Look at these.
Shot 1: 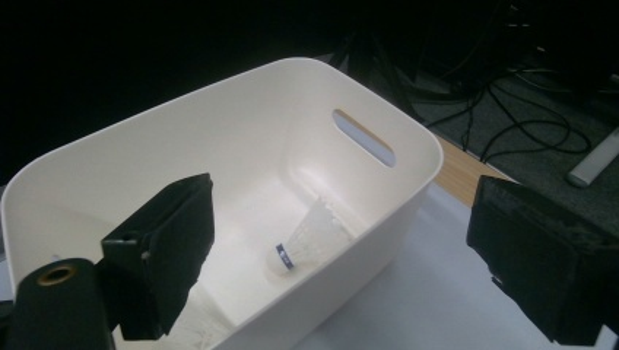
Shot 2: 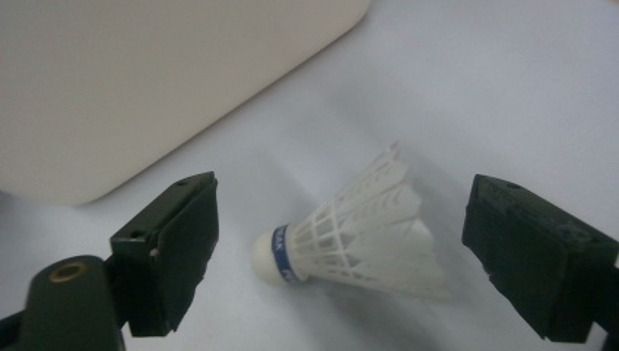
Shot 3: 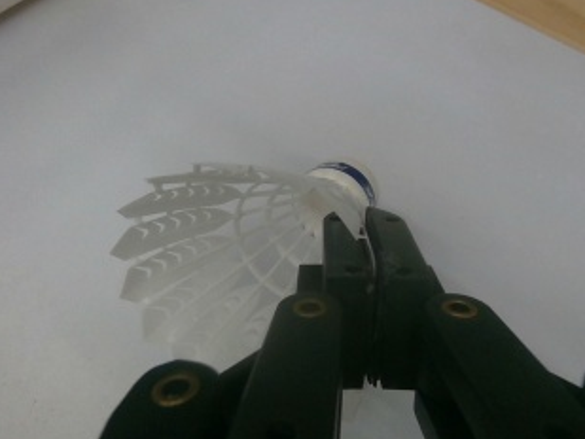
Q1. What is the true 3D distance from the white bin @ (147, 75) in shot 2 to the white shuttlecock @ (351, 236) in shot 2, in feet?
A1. 0.4 ft

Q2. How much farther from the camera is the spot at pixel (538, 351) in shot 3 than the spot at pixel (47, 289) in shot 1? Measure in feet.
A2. 0.4 ft

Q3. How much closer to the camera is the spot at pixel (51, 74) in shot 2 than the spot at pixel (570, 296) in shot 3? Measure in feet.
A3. 0.2 ft

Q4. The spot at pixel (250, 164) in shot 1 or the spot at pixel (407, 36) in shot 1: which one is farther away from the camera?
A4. the spot at pixel (407, 36) in shot 1

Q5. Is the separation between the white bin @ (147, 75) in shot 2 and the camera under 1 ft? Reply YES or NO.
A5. YES

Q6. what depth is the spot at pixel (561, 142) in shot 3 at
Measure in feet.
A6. 0.7 ft

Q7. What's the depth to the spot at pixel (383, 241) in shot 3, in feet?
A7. 0.3 ft

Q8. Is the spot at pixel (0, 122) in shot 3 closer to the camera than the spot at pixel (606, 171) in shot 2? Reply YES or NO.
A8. NO

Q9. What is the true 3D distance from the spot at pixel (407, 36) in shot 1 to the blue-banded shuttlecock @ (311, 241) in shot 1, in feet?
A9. 4.0 ft

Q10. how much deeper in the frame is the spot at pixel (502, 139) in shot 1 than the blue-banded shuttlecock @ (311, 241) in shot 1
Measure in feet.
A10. 3.3 ft

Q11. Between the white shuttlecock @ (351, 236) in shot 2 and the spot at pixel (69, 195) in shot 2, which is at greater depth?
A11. the spot at pixel (69, 195) in shot 2

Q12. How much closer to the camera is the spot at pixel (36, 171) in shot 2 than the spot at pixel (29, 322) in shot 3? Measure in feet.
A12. 0.1 ft

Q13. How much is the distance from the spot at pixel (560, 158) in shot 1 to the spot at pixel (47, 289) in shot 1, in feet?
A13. 5.3 ft

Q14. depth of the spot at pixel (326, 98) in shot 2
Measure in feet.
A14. 0.6 ft

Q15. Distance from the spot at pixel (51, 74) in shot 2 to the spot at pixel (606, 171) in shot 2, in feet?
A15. 0.8 ft

